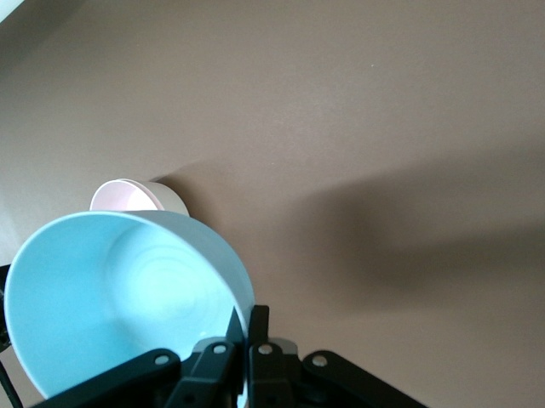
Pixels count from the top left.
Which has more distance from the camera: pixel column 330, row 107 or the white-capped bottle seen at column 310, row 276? I can't find the white-capped bottle in this picture.
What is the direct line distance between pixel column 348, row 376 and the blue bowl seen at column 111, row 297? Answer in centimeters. 14.0cm
